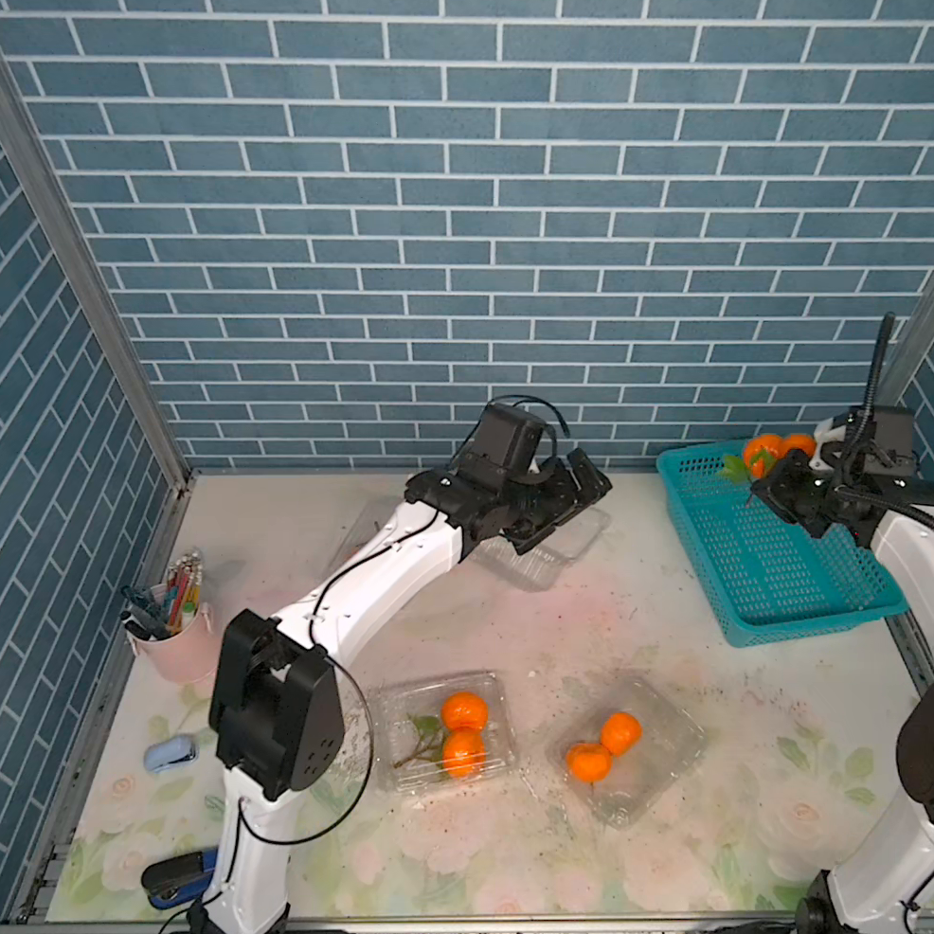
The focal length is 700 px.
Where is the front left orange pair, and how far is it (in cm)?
(455, 739), 87.2 cm
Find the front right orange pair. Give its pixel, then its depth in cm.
(620, 733), 88.2 cm
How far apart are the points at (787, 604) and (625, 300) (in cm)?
51.7
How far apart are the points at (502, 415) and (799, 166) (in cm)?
55.0
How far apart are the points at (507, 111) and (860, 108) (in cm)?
41.6
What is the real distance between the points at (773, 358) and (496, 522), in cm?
66.5
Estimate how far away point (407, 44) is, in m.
0.767
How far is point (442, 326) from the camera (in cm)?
104.3
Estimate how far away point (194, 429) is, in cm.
119.9
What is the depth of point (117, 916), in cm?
78.9
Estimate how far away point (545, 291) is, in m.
1.000
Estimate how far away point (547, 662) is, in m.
1.000
